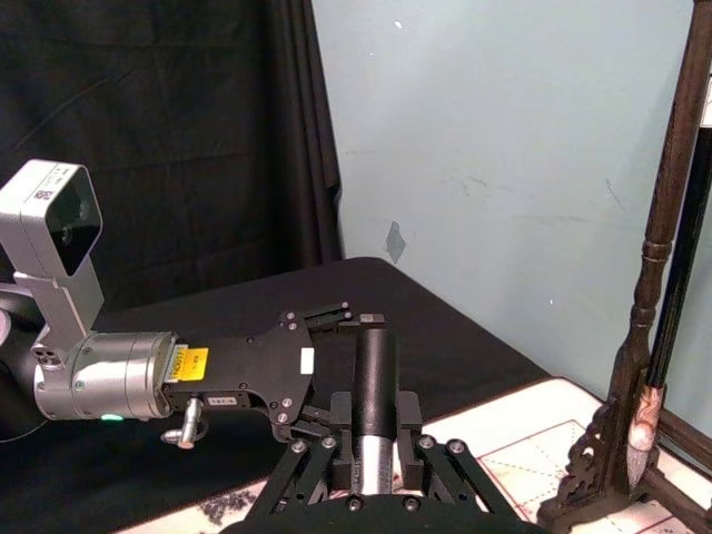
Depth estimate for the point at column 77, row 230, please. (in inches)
Roughly 8.5in.

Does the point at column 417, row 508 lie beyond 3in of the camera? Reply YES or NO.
YES

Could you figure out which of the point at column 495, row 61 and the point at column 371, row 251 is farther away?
That's the point at column 371, row 251.

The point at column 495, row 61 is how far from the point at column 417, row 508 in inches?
18.0in or so.

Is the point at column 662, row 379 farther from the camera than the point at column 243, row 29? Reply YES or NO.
NO

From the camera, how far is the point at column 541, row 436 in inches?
Close to 15.0in.

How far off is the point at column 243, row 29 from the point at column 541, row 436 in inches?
approx 34.2in

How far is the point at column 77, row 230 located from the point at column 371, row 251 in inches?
It's about 25.3in.

